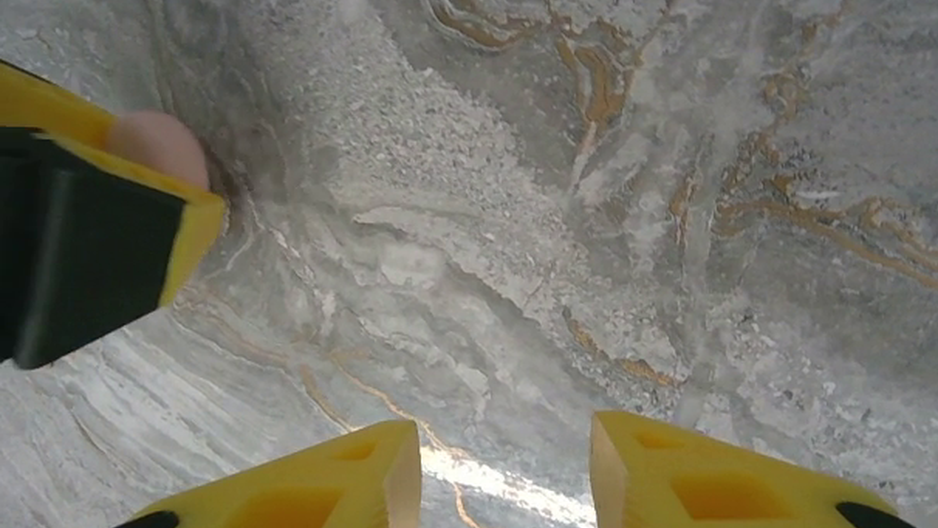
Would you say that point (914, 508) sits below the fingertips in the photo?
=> Yes.
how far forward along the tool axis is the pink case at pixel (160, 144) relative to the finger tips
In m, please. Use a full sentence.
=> For the fingertips to be even with the pink case, the arm must advance 0.123 metres.
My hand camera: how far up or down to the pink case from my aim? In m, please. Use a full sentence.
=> In the end effector frame, the vertical misalignment between the approach axis and the pink case is 0.007 metres up.
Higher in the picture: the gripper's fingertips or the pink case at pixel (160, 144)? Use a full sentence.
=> The pink case at pixel (160, 144) is higher in the picture.
